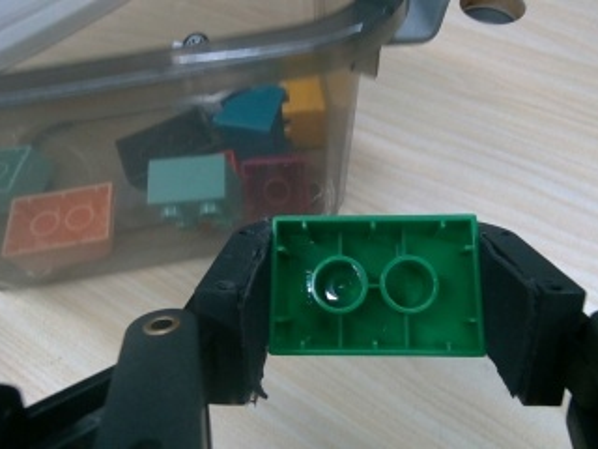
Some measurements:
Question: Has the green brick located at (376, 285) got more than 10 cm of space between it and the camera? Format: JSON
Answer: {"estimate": false}

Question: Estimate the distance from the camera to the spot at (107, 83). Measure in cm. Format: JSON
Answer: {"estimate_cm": 9.7}

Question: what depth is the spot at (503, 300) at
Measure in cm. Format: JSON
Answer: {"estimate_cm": 7.5}

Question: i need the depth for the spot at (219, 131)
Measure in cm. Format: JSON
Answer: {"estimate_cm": 13.2}

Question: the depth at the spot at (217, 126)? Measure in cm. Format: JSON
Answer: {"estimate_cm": 12.9}

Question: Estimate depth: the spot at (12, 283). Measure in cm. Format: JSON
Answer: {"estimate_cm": 21.6}

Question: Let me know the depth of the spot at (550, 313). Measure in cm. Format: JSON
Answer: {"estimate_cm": 6.5}

